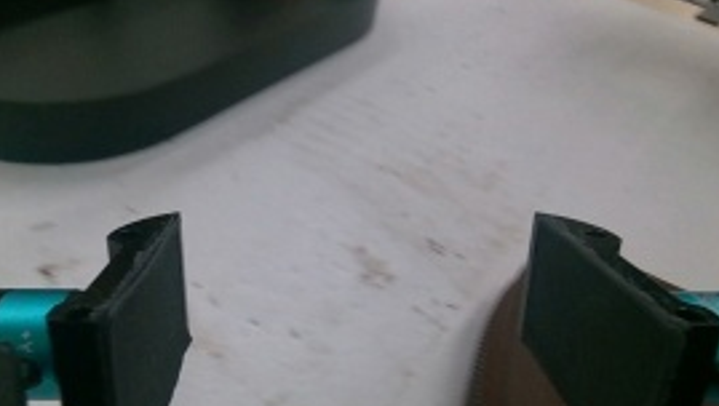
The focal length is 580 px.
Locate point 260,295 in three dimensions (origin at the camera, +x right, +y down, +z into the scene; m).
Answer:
(-0.035, 0.032, 0.199)

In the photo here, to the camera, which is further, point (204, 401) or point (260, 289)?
point (260, 289)

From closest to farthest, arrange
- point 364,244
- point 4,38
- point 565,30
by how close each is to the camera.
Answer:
1. point 364,244
2. point 4,38
3. point 565,30

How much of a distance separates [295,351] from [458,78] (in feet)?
0.720

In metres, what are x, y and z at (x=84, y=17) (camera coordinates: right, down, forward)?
(-0.159, -0.107, 0.328)

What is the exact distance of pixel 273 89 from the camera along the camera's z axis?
0.304 m

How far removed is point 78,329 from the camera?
6.7cm

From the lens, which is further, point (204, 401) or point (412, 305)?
point (412, 305)

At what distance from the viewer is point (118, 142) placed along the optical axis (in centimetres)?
23.7

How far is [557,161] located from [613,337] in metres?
0.228

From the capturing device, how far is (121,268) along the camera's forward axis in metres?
0.081

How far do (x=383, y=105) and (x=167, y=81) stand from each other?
11.8 centimetres

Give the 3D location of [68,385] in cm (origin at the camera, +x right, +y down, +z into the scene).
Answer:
(-3.7, 2.3, 6.8)

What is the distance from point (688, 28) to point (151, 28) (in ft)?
1.328

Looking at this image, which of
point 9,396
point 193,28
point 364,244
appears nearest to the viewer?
point 9,396

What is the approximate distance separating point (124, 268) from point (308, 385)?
0.108 m

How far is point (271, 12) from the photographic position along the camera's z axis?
374 mm

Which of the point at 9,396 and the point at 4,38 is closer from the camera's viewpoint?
the point at 9,396

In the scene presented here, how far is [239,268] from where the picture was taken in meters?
0.207

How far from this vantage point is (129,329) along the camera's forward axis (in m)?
0.076

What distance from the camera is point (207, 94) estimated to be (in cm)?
26.2

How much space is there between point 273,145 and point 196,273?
87 millimetres

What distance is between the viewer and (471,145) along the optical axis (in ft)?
0.980
